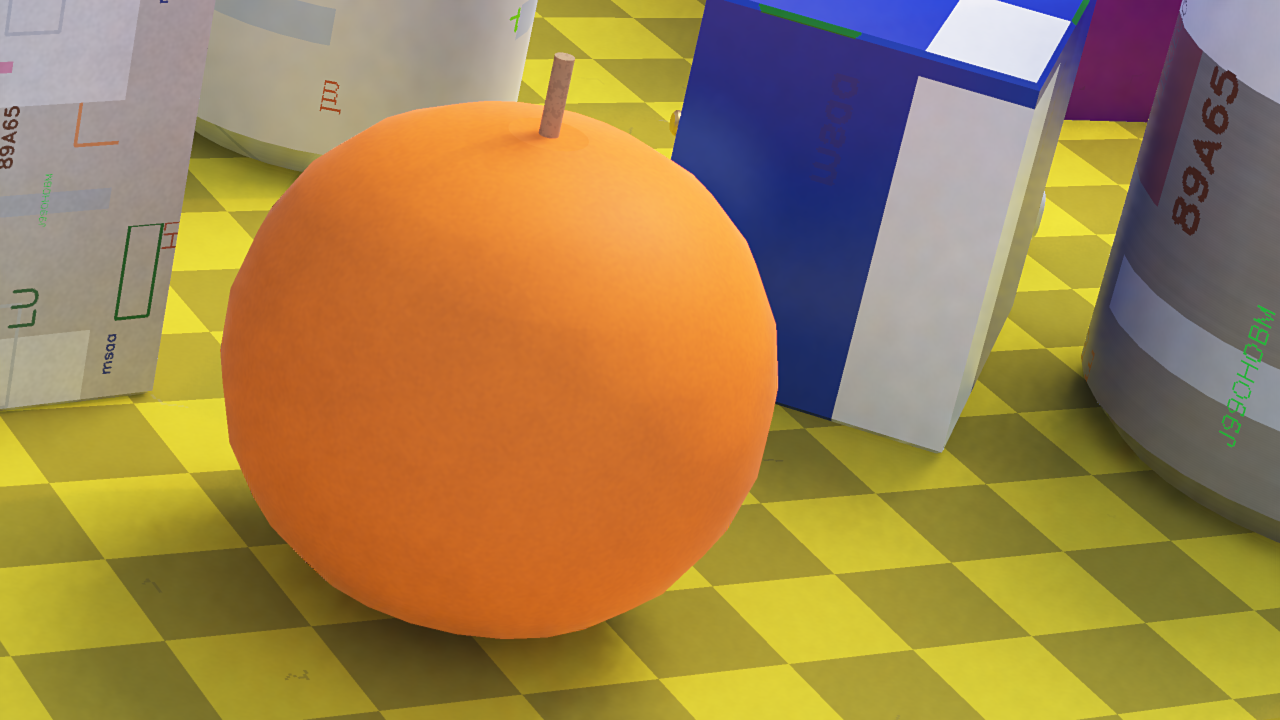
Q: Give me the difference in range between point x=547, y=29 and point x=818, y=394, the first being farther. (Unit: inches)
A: 5.1
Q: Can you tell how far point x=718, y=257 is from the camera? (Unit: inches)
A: 16.4
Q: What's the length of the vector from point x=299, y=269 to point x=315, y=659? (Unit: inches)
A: 1.9
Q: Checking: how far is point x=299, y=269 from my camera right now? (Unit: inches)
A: 16.1
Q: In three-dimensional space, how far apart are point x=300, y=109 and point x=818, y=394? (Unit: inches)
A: 3.9
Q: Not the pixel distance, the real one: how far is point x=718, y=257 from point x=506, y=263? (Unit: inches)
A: 1.2
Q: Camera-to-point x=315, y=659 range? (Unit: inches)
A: 16.6
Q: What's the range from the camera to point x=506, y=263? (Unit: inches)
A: 15.8
